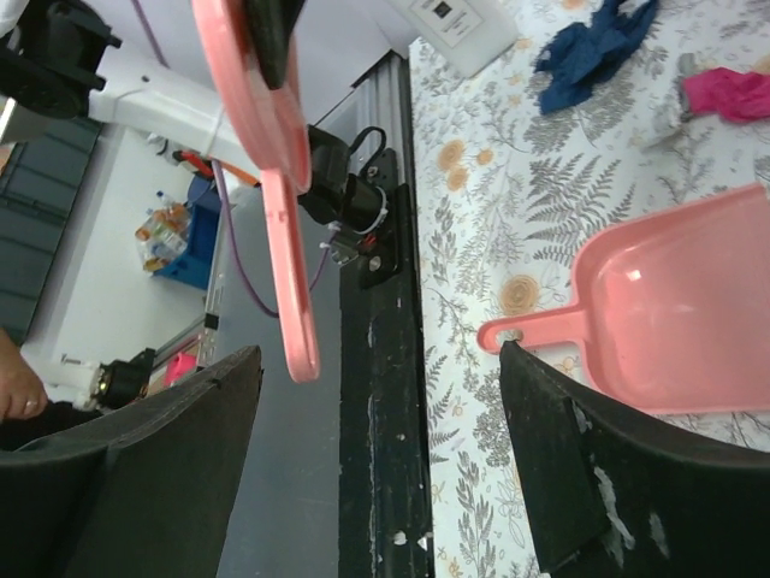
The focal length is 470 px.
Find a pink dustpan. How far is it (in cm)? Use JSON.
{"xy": [667, 316], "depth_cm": 32.5}
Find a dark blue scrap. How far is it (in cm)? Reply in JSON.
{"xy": [584, 57], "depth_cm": 42.7}
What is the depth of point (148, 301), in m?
2.356
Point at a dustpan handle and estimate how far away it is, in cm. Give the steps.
Pixel: (557, 325)
Edge pixels: (478, 338), (585, 321)
Size in the image = sqrt((585 - 478)^2 + (338 - 321)^2) = 108 px
True size ≈ 8.2 cm
Distance = focal length * true size / size in the image = 470 * 8.2 / 108 = 35.7 cm
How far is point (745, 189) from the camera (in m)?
0.305
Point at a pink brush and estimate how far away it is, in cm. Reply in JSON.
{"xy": [266, 117], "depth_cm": 15.8}
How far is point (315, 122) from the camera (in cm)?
85.9
